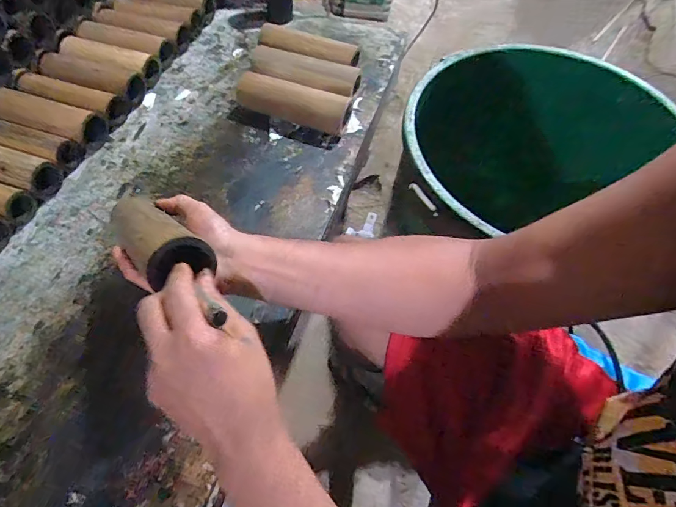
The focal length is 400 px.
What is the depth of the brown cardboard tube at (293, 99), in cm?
62.5
